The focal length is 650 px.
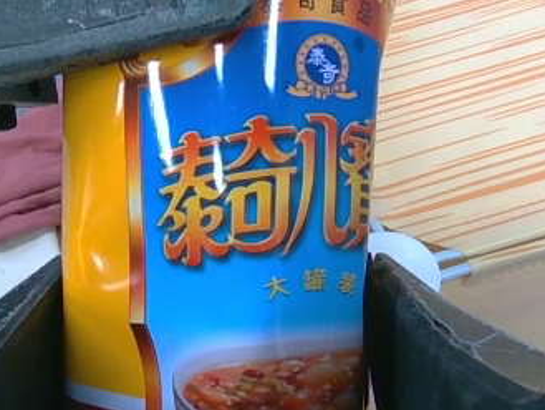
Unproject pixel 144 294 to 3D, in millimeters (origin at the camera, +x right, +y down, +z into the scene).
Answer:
(-20, 14, 101)

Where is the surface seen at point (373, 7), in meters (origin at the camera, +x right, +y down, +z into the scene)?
(0.016, -0.032, 0.106)

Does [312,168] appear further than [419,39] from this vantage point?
No

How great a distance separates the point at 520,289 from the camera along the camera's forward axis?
241 mm

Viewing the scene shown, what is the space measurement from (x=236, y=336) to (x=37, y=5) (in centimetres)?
5.9

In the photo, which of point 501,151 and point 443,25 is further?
point 443,25

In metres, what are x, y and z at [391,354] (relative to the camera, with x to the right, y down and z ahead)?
(0.022, 0.028, 0.123)

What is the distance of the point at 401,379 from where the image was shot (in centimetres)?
11.4

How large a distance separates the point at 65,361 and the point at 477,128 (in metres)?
0.19

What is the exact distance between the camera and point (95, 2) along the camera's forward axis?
0.10 m

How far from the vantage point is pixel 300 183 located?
100mm

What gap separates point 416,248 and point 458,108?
0.08 meters

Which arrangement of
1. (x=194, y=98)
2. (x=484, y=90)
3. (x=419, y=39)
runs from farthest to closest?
(x=419, y=39) → (x=484, y=90) → (x=194, y=98)

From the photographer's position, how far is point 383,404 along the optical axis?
13.0cm

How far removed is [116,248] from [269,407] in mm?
35

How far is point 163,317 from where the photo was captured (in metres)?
0.10

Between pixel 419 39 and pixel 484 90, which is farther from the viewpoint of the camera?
pixel 419 39

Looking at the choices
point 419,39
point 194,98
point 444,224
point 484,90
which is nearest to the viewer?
point 194,98

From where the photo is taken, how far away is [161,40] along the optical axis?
0.310 feet

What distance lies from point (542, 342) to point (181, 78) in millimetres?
239

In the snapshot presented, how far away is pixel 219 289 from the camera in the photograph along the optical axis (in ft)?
0.32

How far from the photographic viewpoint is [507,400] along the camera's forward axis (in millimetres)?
74

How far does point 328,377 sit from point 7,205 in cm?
50.2
